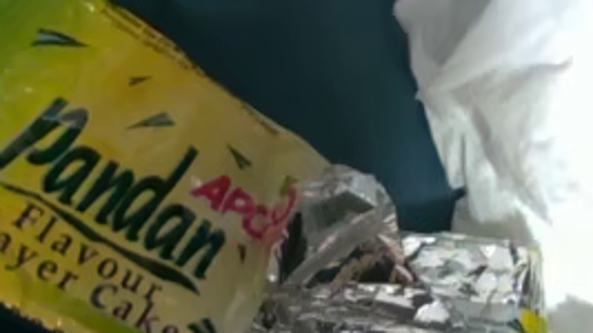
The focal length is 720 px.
depth of the spot at pixel (409,67): 6.5 in
the spot at pixel (325,314) z-depth: 4.7 in
camera range to the spot at pixel (61,220): 5.0 in
